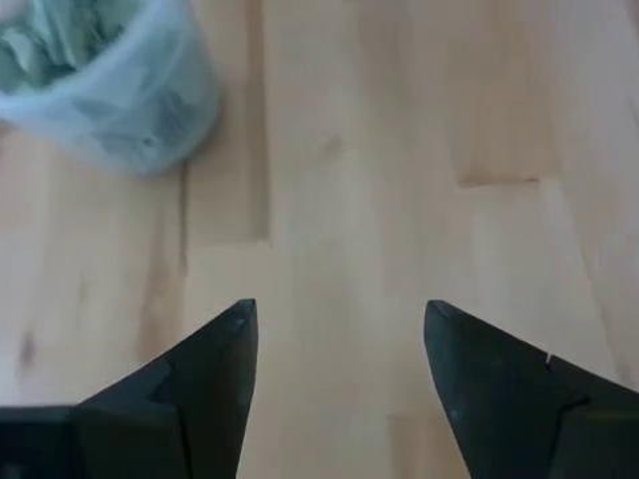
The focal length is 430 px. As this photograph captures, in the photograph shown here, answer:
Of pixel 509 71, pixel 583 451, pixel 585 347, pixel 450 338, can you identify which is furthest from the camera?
pixel 509 71

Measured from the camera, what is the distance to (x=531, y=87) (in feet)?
0.685

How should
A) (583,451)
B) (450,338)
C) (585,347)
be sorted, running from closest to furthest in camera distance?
(583,451) < (450,338) < (585,347)

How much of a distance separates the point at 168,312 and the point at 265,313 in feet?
0.157

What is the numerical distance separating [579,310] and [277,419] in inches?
5.14

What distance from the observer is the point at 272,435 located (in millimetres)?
178

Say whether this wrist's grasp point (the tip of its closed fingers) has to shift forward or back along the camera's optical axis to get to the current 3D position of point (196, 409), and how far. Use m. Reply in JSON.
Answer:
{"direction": "back", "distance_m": 0.047}

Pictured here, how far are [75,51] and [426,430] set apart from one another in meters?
0.201

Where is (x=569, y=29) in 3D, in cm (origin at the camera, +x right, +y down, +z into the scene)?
(12.2, -10.2, 21.5)

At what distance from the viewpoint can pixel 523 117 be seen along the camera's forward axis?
0.205m

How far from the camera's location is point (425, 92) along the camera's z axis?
21.7 cm

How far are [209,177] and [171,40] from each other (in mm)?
78

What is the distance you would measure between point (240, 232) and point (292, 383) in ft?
0.247

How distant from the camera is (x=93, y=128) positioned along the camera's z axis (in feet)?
0.528

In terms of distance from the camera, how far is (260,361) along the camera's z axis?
188 millimetres

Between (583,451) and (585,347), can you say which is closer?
(583,451)

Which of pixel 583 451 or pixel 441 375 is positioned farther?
pixel 441 375

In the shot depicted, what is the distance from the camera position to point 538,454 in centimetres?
6.4

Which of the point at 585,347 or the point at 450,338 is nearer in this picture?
the point at 450,338

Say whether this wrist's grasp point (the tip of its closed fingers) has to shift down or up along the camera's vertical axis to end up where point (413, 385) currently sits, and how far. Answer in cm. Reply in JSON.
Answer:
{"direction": "down", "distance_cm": 3.8}

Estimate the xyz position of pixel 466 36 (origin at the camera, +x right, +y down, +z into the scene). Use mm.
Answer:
(75, -104, 223)

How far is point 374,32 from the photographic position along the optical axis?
0.765 ft

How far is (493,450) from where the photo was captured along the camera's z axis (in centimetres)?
7.7

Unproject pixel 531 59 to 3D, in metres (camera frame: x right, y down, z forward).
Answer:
(0.103, -0.088, 0.214)

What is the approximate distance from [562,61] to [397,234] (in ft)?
0.384

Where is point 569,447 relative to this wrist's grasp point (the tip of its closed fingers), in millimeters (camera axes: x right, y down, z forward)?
(28, 7, -51)

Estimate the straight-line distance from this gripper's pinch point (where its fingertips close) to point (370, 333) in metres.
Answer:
0.079
